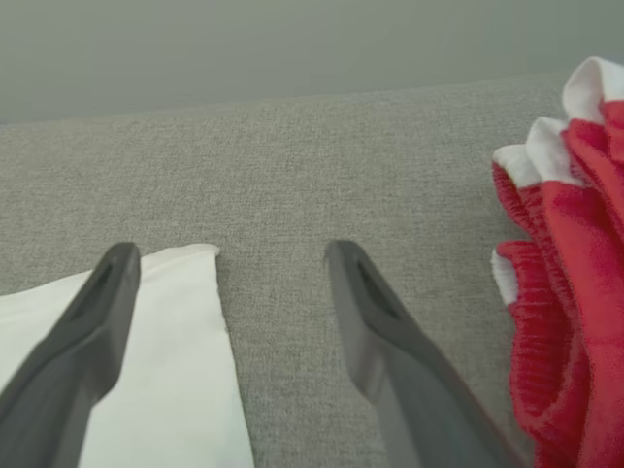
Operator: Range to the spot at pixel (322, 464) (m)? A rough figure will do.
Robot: The distance between the lens and the spot at pixel (322, 464) is 0.14 meters.
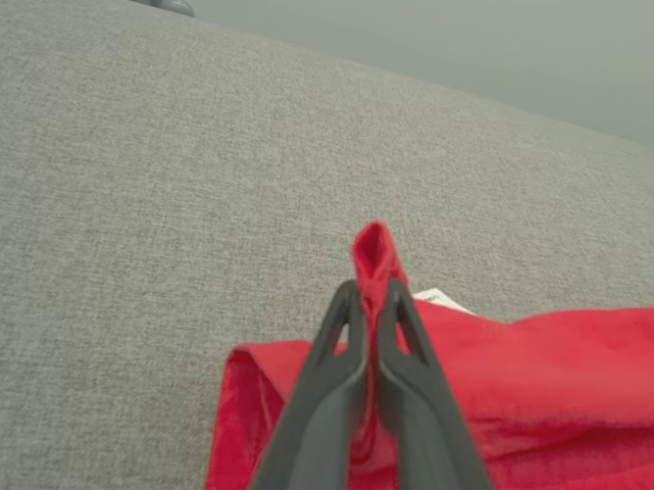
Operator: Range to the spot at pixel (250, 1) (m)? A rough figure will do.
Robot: The distance between the lens and the spot at pixel (250, 1) is 0.58 meters.
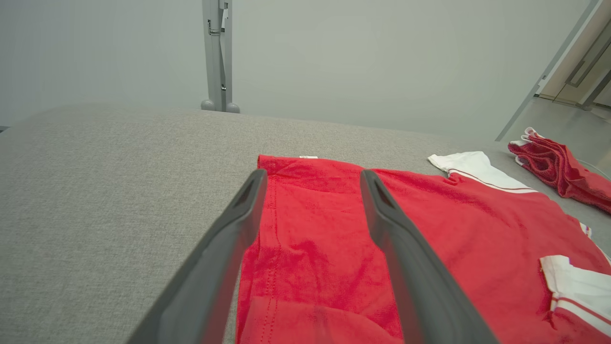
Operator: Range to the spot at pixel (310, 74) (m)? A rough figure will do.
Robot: The distance between the lens and the spot at pixel (310, 74) is 0.65 meters.
